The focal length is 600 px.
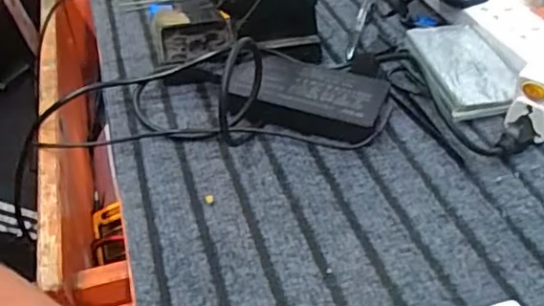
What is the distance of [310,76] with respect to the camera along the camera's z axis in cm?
54.7

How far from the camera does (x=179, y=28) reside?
0.64 metres

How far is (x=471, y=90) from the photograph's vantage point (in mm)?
533

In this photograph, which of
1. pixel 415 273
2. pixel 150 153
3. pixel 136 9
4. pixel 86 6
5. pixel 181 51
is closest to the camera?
pixel 415 273

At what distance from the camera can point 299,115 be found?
0.52 m

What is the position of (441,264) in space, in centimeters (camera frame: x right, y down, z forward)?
(11.5, 7.6, 40.8)

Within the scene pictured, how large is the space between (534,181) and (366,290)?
0.17m

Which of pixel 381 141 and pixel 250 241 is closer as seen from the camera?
pixel 250 241

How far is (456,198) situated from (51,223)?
0.31 m

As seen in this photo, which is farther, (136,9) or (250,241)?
(136,9)

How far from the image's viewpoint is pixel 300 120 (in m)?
0.51

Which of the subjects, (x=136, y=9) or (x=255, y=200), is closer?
(x=255, y=200)

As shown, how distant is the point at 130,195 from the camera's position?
474 mm

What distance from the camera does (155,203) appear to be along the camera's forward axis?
0.47 metres

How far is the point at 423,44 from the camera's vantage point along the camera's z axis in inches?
22.92

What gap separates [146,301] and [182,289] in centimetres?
2.4

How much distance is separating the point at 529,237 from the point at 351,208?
12.6cm

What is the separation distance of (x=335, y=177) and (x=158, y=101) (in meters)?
0.20

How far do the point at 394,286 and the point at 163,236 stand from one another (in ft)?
0.55

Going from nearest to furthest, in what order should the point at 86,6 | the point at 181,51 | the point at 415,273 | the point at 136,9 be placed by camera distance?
the point at 415,273, the point at 181,51, the point at 136,9, the point at 86,6

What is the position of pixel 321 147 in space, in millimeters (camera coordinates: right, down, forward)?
(41, -4, 499)

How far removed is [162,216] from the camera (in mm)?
454

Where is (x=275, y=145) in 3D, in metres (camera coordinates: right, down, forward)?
(0.003, -0.006, 0.510)
